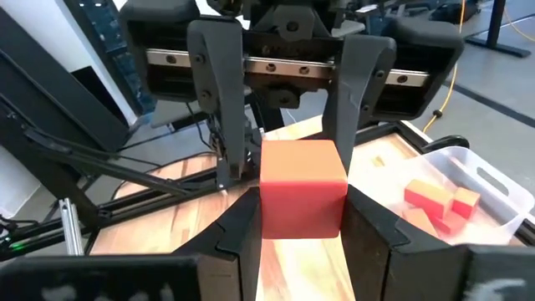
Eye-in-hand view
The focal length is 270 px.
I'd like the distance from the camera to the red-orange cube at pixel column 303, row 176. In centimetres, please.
9.3 cm
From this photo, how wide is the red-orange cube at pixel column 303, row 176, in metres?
0.030 m
